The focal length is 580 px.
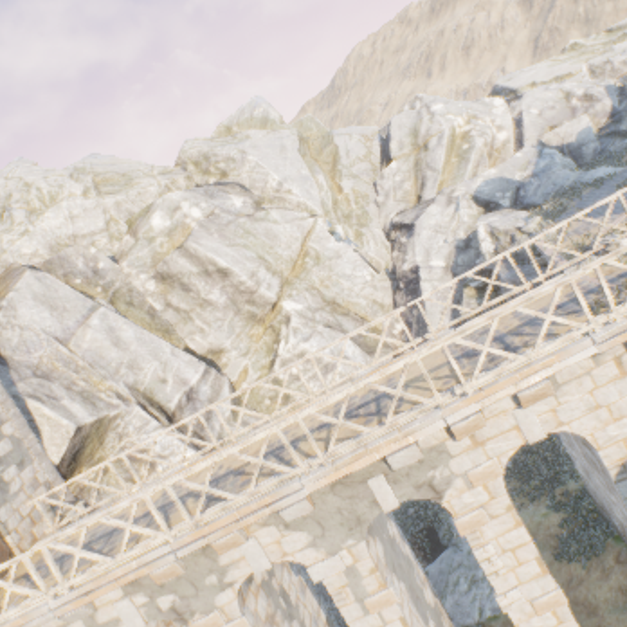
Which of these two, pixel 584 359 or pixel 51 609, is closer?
pixel 584 359

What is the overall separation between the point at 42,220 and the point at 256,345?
11556mm

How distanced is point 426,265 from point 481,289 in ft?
11.9

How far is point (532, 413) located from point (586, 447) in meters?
2.13

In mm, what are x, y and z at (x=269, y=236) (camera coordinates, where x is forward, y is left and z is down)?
(28928, 2253, -3940)

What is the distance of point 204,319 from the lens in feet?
89.4

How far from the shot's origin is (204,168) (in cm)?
3253

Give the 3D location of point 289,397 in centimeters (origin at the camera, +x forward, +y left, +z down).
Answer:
(2658, 114, 376)

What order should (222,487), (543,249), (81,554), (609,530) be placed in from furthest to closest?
(543,249), (609,530), (222,487), (81,554)

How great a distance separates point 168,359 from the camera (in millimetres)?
25094

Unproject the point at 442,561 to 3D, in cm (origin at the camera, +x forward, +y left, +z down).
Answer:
(1955, -424, 813)

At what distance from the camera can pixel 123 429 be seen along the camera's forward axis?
22.2 meters

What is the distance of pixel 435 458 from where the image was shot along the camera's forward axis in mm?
11356

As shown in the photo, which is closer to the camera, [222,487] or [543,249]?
[222,487]

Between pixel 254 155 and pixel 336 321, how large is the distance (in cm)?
1083

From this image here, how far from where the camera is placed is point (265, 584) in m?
14.0

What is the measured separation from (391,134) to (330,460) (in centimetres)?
2533

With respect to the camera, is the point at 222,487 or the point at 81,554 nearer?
the point at 81,554

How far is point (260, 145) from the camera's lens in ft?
106

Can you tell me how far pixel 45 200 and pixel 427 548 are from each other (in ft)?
75.7

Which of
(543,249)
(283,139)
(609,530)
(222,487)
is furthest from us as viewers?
(283,139)

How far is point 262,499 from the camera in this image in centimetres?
1142

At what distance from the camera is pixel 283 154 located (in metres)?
32.3
